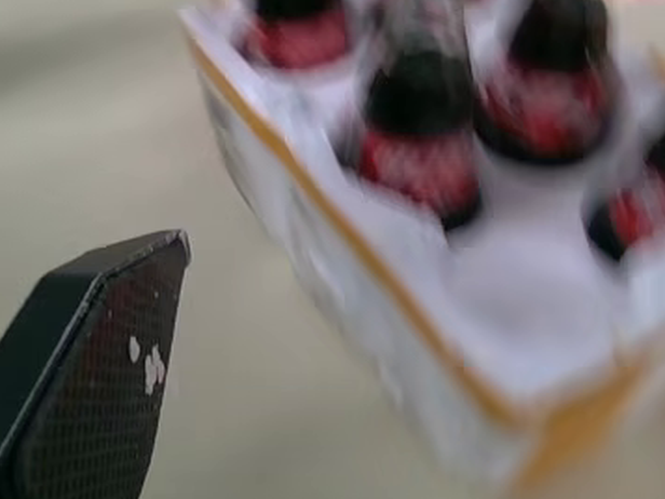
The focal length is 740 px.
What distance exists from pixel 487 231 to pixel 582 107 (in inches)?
2.70

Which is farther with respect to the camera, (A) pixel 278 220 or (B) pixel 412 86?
(A) pixel 278 220

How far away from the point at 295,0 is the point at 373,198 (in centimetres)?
10.2

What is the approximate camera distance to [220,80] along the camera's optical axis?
32.7 centimetres

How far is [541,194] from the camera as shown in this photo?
1.033ft

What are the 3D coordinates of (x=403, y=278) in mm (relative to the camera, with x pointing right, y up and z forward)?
(24, -10, 250)

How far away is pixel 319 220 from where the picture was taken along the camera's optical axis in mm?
296

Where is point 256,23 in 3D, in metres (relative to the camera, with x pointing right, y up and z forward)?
(-0.034, 0.101, 0.326)

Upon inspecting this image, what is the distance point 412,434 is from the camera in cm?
31.2

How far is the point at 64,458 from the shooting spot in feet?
0.209

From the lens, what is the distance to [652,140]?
26.3 cm

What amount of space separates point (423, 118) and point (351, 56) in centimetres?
7.9

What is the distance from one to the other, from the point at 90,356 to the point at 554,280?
23.8cm

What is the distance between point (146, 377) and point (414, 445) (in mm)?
241

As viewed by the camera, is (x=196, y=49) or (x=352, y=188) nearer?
(x=352, y=188)

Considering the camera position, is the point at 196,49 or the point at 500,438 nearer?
the point at 500,438

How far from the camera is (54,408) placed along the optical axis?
0.204 feet

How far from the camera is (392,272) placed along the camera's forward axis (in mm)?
254

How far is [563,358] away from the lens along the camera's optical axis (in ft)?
0.740

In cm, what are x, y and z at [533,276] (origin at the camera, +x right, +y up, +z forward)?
(7.8, -1.0, 28.5)

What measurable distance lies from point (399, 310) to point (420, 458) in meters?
0.077
